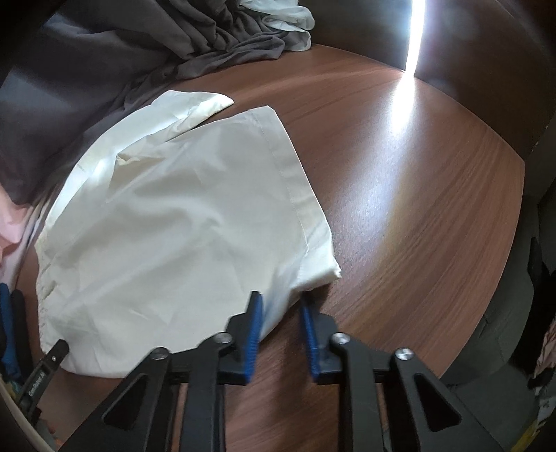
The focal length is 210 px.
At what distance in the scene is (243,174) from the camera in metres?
0.148

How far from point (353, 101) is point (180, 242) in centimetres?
22.6

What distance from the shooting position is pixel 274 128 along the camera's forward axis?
15.4cm

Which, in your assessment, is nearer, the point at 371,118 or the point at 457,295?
the point at 457,295

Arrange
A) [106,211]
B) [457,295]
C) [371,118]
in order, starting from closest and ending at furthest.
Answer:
[457,295] → [106,211] → [371,118]

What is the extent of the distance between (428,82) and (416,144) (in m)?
0.214

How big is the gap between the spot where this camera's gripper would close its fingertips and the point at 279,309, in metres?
0.021

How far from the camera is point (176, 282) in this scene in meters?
0.126

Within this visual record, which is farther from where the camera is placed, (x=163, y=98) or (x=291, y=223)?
(x=163, y=98)

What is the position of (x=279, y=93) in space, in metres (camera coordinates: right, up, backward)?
(-0.004, 0.178, -0.220)

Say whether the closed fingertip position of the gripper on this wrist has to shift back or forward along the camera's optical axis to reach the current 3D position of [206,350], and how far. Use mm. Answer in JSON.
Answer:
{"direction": "back", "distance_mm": 61}

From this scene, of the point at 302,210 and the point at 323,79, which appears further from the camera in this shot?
the point at 323,79

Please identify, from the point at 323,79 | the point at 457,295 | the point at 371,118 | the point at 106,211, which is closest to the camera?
the point at 457,295

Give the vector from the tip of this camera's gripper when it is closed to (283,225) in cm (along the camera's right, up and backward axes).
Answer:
(-0.1, 4.5, -0.4)

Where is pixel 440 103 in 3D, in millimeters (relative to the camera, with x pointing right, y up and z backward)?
(222, 190, -193)

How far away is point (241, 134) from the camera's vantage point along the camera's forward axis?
0.508ft

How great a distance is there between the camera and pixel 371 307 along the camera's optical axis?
0.110m

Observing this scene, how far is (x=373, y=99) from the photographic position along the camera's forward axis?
0.197 meters

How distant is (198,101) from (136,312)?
0.263 meters

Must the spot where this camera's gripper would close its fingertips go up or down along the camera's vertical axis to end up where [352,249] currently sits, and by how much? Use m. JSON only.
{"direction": "up", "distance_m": 0.030}

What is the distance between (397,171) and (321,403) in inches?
6.71

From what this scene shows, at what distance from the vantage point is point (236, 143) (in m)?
0.154

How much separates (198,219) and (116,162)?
0.426 ft

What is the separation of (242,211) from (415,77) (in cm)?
36.6

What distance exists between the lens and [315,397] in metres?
0.093

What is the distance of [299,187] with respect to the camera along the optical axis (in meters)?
0.141

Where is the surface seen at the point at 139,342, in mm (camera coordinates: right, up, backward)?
(-97, -70, -109)
